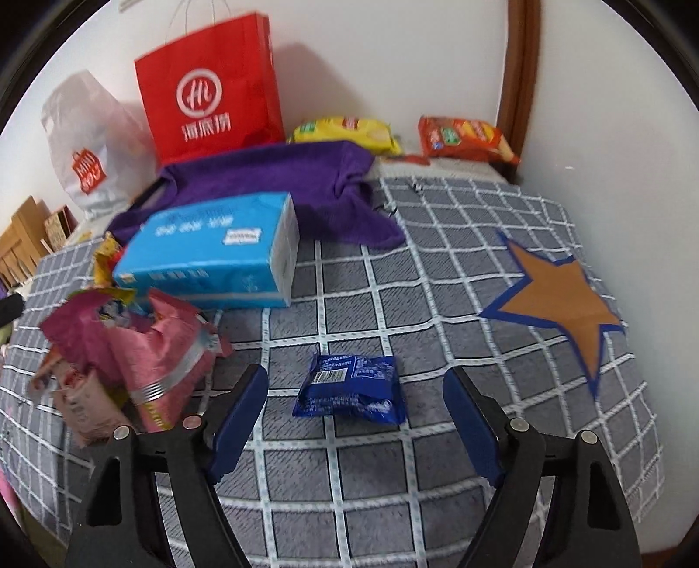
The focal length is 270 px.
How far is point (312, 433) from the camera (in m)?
0.139
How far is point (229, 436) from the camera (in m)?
0.065
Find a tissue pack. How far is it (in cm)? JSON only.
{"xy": [210, 249], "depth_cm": 16.4}
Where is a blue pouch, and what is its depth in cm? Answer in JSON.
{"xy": [350, 386], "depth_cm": 14.2}
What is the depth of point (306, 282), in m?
0.219
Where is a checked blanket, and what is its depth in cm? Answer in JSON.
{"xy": [437, 271], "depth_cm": 22.2}
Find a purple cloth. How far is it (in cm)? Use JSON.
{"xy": [280, 184], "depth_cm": 32.8}
